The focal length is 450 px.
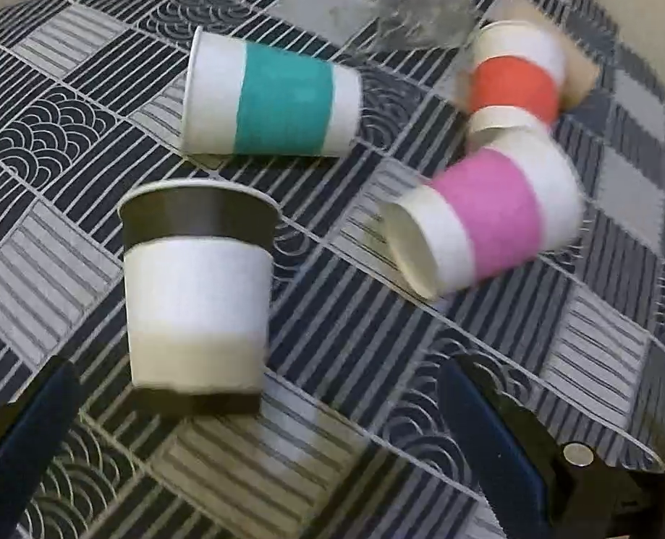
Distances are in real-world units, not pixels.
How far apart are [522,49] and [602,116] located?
154 millimetres

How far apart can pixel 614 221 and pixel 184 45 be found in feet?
1.160

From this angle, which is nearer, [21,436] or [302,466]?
[21,436]

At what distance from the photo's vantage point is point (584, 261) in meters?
0.275

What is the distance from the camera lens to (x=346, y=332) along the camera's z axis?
229 mm

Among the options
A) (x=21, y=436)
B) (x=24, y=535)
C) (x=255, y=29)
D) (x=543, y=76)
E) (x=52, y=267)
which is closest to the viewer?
(x=21, y=436)

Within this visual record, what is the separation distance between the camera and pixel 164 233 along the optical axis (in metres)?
0.164

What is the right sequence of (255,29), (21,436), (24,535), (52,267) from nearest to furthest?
(21,436), (24,535), (52,267), (255,29)

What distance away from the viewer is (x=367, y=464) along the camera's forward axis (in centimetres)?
20.5

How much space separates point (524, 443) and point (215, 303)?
12.2 centimetres

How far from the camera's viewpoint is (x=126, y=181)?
0.237 m

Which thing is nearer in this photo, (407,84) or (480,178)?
(480,178)

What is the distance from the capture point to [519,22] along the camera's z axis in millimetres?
255

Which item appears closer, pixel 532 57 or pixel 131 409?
pixel 131 409

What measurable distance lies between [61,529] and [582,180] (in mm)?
404

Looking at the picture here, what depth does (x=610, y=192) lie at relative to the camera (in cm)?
30.6

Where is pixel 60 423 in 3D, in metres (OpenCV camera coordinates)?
(-0.064, 0.039, 0.090)

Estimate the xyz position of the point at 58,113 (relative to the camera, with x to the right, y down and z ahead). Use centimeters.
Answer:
(-18.4, -10.6, 24.7)

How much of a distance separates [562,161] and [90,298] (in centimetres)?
25.9

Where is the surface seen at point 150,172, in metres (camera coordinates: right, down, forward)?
(-0.106, -0.057, 0.243)

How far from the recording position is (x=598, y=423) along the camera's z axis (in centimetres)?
23.2

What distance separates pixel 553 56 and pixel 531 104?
0.183 feet

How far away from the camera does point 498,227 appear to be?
0.667ft
